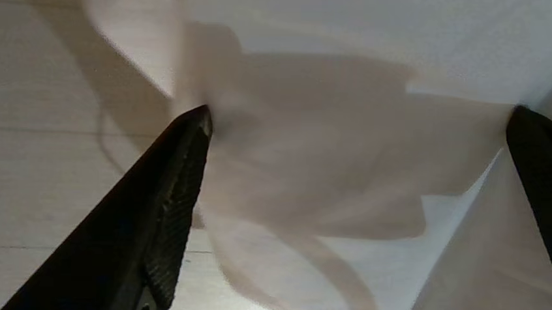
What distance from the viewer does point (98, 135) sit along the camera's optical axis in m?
0.723

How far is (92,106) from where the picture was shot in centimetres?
71.4

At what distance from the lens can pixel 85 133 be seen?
2.372ft

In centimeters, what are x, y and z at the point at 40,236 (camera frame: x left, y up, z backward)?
(39.2, -13.7, -75.8)

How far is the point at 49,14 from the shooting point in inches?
26.90

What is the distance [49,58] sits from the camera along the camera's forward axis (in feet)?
2.293

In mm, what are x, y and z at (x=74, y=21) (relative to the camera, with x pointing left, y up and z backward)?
(311, 209, -685)

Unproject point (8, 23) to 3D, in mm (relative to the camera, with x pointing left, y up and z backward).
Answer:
(407, 204, -686)

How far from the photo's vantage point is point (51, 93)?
710mm

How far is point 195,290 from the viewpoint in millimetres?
766

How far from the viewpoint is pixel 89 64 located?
700 millimetres

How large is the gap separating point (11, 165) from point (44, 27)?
0.233m

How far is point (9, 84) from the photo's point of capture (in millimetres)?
708
